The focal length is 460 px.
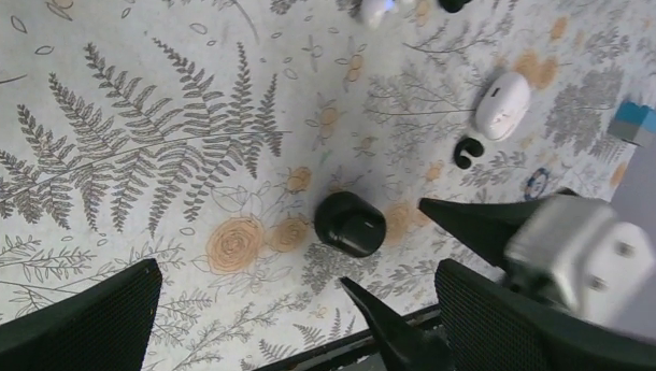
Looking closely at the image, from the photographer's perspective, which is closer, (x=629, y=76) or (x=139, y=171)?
(x=139, y=171)

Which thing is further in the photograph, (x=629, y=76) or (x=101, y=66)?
(x=629, y=76)

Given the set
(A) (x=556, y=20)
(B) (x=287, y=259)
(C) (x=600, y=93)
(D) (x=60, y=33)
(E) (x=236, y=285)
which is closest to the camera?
(D) (x=60, y=33)

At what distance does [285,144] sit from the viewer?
0.278 m

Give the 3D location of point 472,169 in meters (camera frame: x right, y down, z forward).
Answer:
(0.129, -0.014, 0.422)

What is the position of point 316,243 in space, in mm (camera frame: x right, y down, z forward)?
(-9, 42, 331)

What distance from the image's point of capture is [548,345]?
0.082 meters

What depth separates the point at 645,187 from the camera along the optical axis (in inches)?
28.76

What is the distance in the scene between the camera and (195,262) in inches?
10.61

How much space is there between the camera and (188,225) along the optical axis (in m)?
0.256

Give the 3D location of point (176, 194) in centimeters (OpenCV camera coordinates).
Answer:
(-8.1, 0.5, 24.4)

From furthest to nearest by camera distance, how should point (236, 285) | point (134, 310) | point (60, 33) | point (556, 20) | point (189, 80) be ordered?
point (556, 20) > point (236, 285) > point (189, 80) > point (60, 33) > point (134, 310)

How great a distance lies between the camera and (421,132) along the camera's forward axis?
35.5 cm

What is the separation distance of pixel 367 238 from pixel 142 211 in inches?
6.10

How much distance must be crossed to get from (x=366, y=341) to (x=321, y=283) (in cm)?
11.6

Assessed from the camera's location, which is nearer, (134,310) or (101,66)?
(134,310)

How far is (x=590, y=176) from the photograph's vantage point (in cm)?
61.2

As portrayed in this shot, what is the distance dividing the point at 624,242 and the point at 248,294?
0.706 feet

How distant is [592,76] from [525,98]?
16.7cm

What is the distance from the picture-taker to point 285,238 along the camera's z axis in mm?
309

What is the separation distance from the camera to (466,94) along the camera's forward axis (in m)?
0.371

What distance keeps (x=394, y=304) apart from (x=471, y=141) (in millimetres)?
164

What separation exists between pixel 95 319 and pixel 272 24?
0.184 metres
